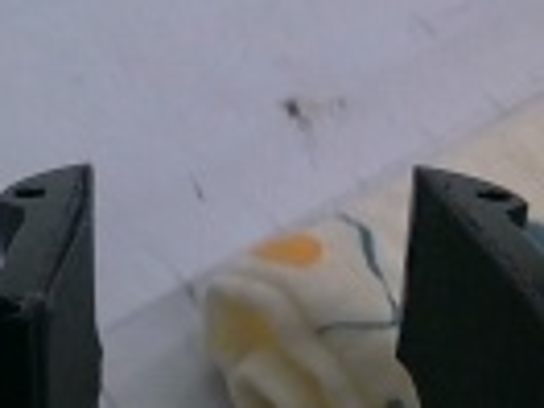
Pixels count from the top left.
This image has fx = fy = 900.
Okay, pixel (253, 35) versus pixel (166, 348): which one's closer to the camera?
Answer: Pixel (166, 348)
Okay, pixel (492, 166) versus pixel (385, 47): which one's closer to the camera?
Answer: Pixel (492, 166)
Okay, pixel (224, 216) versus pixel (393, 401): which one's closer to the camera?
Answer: Pixel (393, 401)
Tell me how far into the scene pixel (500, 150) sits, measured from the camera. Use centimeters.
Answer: 14.6cm
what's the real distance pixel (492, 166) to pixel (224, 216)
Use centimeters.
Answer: 4.2cm
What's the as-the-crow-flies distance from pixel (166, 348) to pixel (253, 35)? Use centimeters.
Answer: 6.7cm
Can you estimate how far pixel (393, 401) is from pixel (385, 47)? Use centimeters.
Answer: 9.3cm
